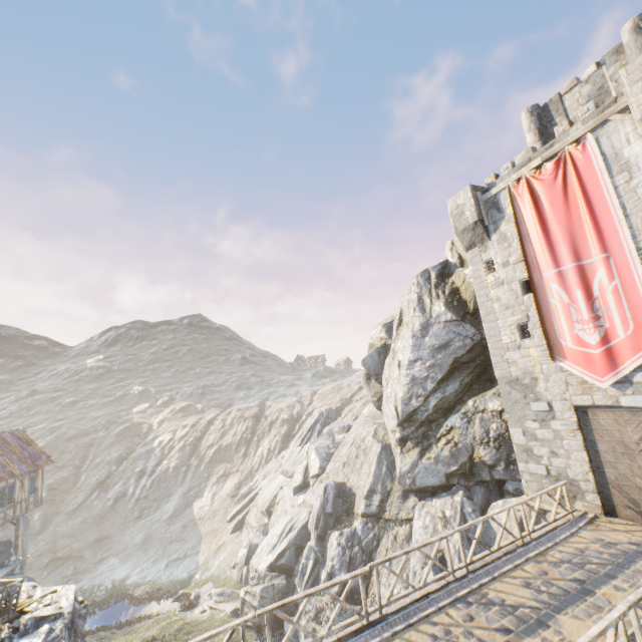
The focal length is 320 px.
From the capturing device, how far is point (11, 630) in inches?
384

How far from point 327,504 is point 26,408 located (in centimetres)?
7604

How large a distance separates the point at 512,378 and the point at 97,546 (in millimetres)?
45690

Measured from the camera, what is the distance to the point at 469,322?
60.3ft

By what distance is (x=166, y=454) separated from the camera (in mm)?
51594

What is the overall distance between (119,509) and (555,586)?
48.6 metres

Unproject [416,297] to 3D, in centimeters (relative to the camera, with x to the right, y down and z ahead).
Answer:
(648, -159, 2172)

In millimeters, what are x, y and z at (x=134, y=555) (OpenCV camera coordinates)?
(-19782, 24901, 34125)

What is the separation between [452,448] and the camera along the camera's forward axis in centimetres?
1839

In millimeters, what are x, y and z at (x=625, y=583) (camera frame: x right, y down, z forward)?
(7928, 6831, 8359)

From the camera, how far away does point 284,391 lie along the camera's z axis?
78.1 metres

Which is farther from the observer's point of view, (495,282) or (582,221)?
(495,282)

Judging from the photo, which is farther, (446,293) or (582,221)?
(446,293)

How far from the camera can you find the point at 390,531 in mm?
21016

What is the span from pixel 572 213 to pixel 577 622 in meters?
12.5

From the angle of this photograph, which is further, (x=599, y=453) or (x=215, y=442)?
(x=215, y=442)

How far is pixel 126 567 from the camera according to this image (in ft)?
107

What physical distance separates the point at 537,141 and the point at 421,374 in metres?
14.6

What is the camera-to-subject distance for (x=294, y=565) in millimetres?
23859

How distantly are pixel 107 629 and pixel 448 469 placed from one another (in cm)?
2812

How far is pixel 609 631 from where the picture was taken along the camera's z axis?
5773 millimetres

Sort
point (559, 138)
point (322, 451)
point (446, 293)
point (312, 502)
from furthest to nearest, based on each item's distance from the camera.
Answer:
point (322, 451) > point (312, 502) > point (446, 293) > point (559, 138)

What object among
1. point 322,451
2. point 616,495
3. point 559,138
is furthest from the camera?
point 322,451
